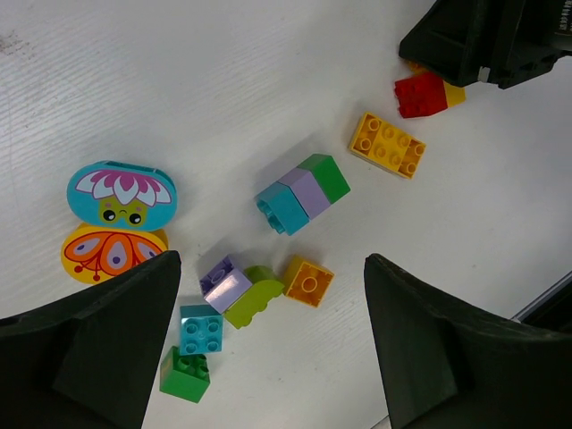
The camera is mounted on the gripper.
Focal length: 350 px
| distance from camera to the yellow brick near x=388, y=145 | 275 millimetres. |
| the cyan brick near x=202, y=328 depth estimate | 260 millimetres. |
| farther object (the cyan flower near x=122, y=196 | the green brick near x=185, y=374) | The green brick. |
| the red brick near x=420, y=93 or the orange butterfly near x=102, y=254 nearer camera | The orange butterfly. |
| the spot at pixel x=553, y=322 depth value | 403 millimetres. |
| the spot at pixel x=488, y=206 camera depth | 345 millimetres. |
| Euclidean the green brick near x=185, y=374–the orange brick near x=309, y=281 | 115 millimetres. |
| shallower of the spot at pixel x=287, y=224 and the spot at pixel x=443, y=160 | The spot at pixel x=287, y=224. |
